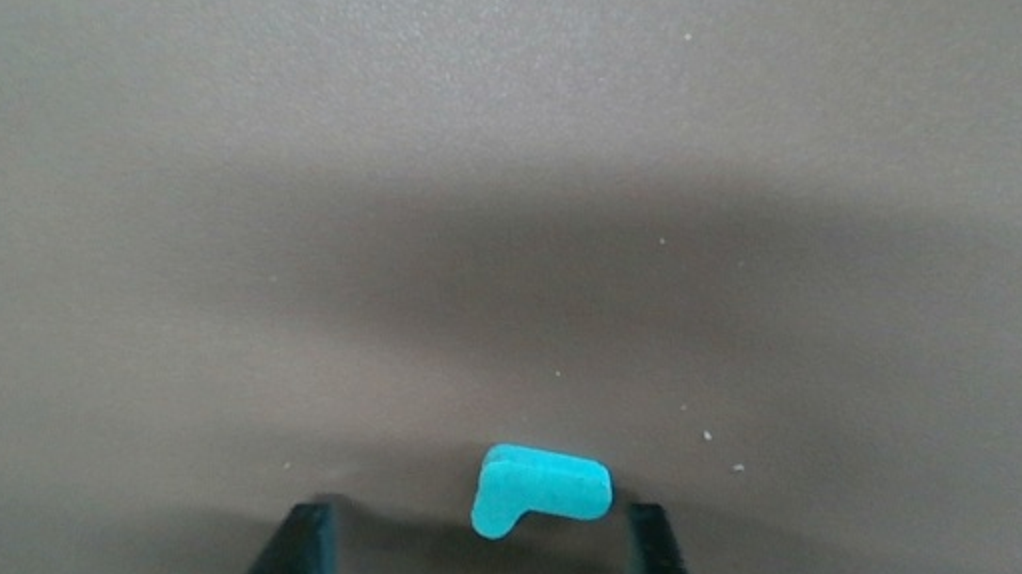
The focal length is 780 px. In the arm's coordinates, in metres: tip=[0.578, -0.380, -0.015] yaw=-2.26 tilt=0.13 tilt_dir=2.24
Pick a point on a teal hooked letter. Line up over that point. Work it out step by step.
Teal hooked letter: pixel (541, 489)
Going straight down, the gripper lands at: (477, 539)
Offset right in the picture ≈ 0.014 m
Offset up in the picture ≈ 0.018 m
Picture right, in the arm's axes = (cos(yaw), sin(yaw)) = (cos(-2.26), sin(-2.26)) = (-0.636, -0.772)
Picture up, in the arm's axes = (-sin(yaw), cos(yaw)) = (0.772, -0.636)
Move = offset right · picture right + offset up · picture up = 0.014 · (-0.636, -0.772) + 0.018 · (0.772, -0.636) = (0.005, -0.022) m
Goal = tip + move = (0.578, -0.380) + (0.005, -0.022) = (0.583, -0.402) m
Length of the move = √(0.005² + (-0.022)²) = 0.023 m
Lined up before the move (within 0.02 m)? 0.023 ≥ 0.02, so no
